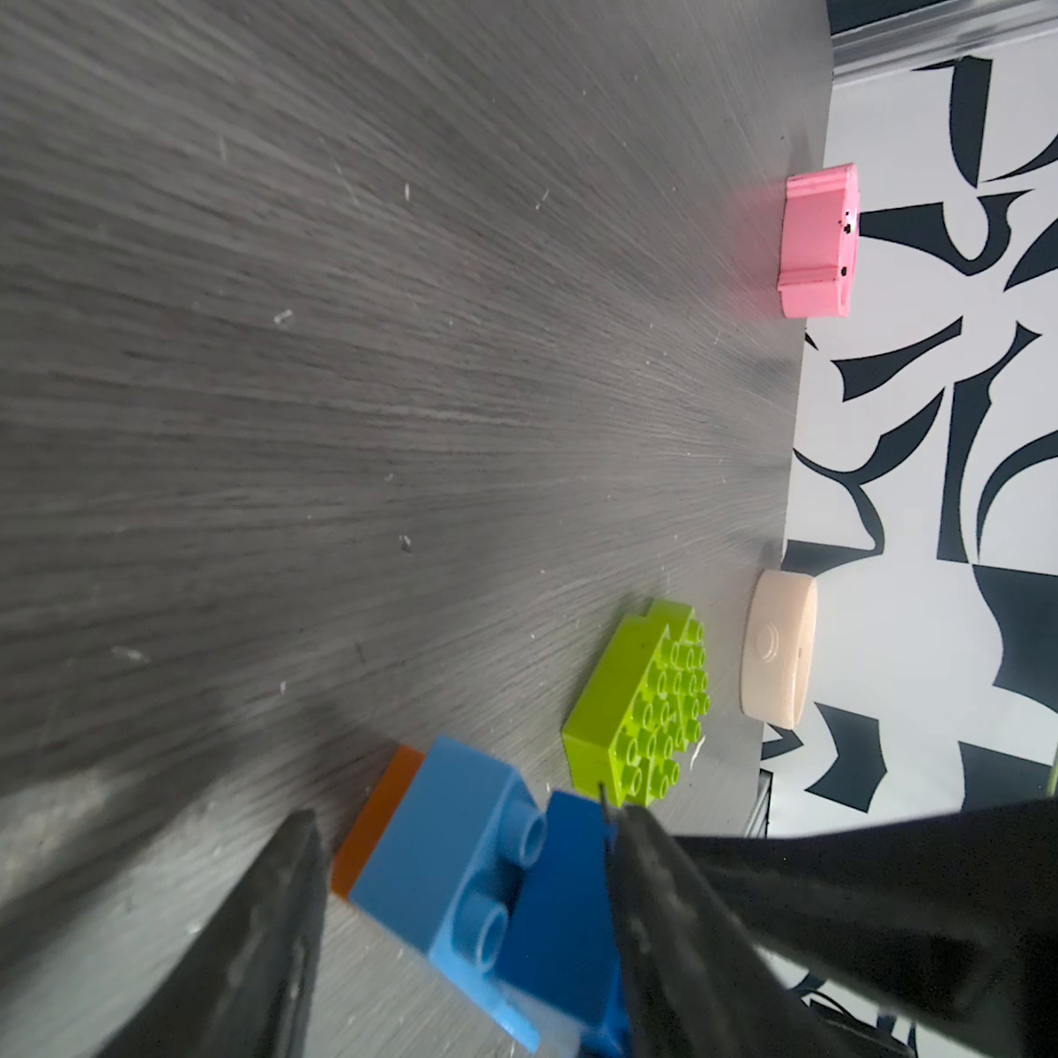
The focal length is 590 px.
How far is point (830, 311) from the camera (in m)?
0.47
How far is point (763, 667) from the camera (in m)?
0.47
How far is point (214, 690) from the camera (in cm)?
9.9
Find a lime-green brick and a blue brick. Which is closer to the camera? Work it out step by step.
Lime-green brick: pixel (644, 703), depth ≈ 21.5 cm
Blue brick: pixel (438, 883), depth ≈ 9.2 cm
Compare the depths: 9.2 < 21.5
Answer: blue brick
